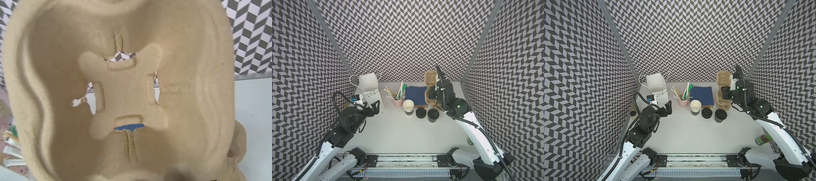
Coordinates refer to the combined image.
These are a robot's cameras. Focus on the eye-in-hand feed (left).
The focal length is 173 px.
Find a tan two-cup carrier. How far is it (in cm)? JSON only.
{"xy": [121, 95], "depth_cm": 12.6}
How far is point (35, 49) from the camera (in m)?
0.088
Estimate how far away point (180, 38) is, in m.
0.103
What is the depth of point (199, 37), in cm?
9.3
